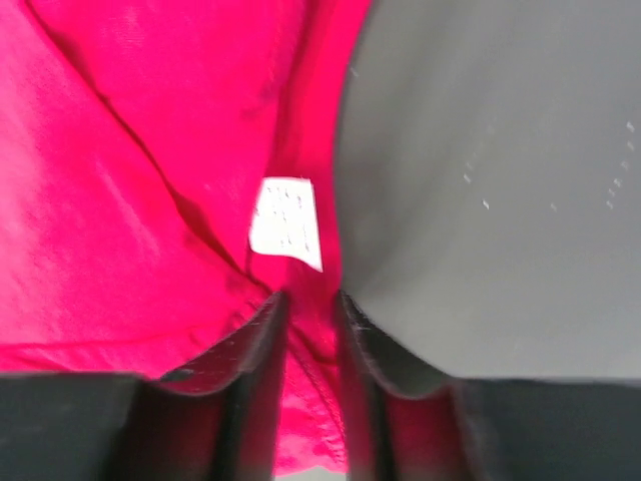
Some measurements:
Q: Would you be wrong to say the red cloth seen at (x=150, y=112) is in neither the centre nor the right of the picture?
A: no
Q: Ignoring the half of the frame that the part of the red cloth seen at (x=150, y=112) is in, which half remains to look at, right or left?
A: right
